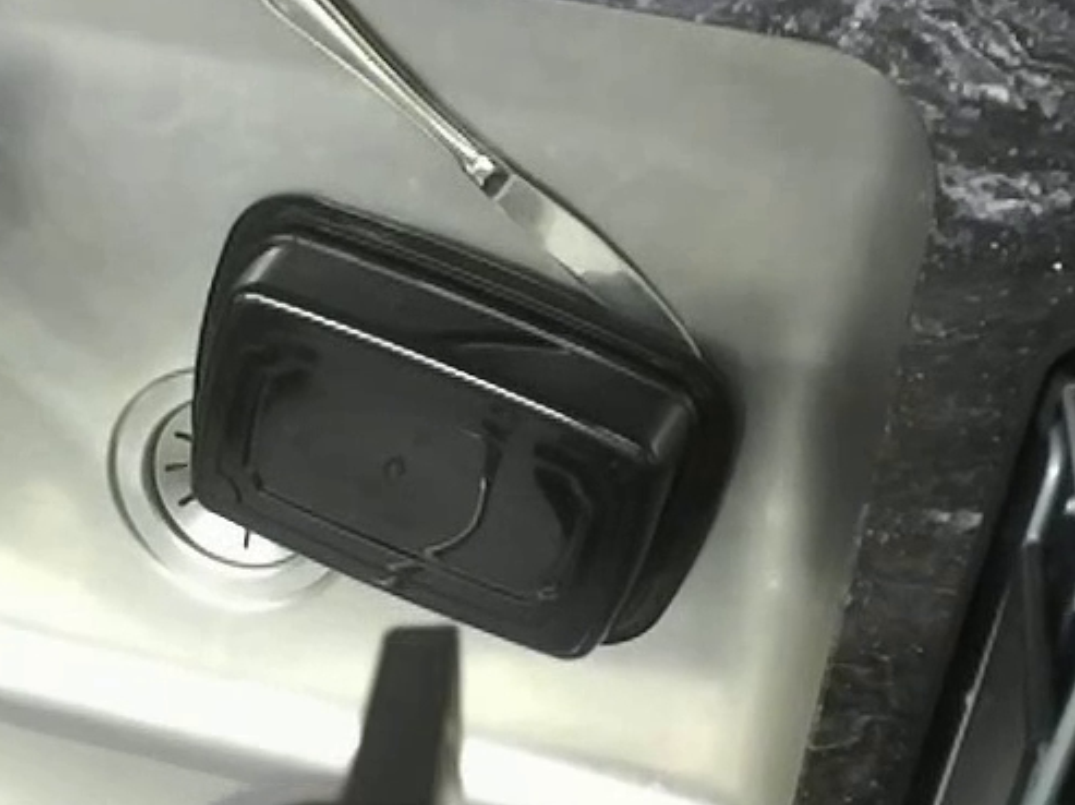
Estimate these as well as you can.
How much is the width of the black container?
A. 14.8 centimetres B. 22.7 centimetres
A
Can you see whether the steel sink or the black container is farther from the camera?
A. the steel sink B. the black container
A
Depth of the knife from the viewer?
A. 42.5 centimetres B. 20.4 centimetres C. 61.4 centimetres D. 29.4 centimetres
C
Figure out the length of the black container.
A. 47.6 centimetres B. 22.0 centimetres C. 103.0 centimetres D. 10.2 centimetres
B
